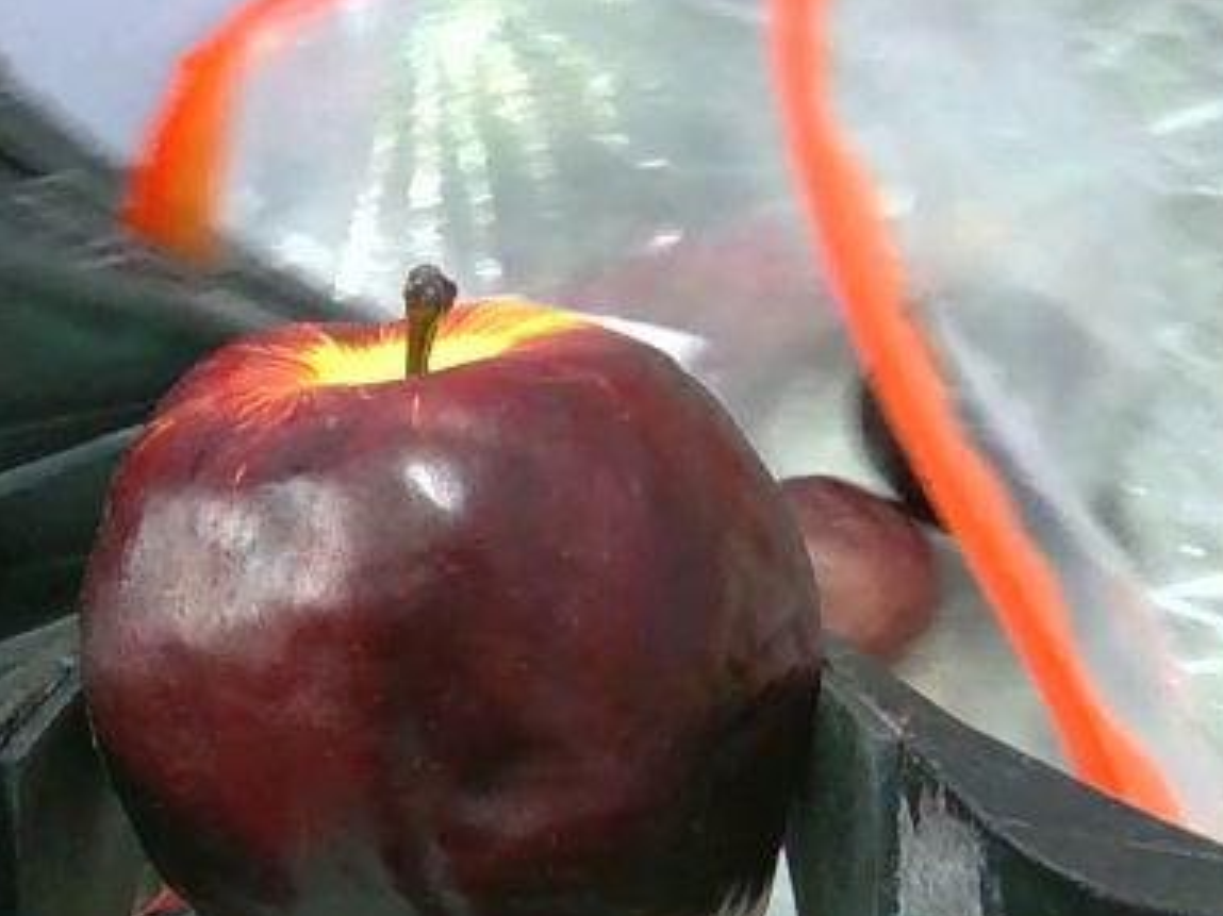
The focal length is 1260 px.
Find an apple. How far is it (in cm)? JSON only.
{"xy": [439, 659], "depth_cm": 9.7}
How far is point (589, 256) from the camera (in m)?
0.384
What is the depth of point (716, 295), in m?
0.386
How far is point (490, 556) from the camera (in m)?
0.097
